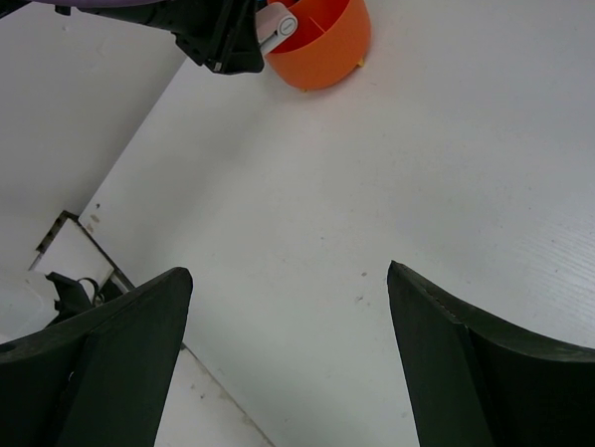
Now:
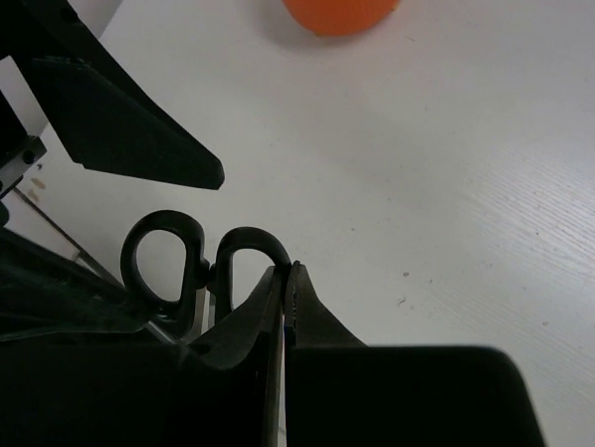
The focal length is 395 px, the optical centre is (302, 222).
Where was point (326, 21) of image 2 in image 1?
[302, 76]
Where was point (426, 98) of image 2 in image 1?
[385, 128]
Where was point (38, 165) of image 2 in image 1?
[96, 205]
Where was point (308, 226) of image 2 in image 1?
[288, 239]
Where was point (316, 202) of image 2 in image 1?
[295, 219]
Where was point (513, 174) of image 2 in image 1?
[457, 183]
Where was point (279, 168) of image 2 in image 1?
[268, 194]
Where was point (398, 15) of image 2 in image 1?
[365, 69]
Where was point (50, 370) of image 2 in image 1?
on the gripper
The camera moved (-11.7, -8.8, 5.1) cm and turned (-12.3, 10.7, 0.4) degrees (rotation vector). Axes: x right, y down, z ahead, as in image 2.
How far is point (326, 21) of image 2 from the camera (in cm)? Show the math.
Match in image 1: (302, 76)
Lens distortion: small
With the camera's turn undone = (302, 76) rotated by (12.3, -10.7, -0.4) degrees = (221, -35)
Shift in x = 221 − 326 = -105 px
Pixels from centre = 221 − 302 = -81 px
Depth = (focal length × move right − pixels from centre × move ahead) / shift = (395 × (-11.7) − (-81) × 5.1) / (-105) = (-4621.5 − (-413.1)) / (-105) = -4208.4 / (-105) = 40.1 cm
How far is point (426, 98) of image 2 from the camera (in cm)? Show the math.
Match in image 1: (385, 128)
Lens distortion: small
With the camera's turn undone = (385, 128) rotated by (12.3, -10.7, -0.4) degrees = (312, 35)
Shift in x = 312 − 426 = -114 px
Pixels from centre = 312 − 302 = 10 px
Depth = (focal length × move right − pixels from centre × move ahead) / shift = (395 × (-11.7) − 10 × 5.1) / (-114) = (-4621.5 − 51) / (-114) = -4672.5 / (-114) = 41.0 cm
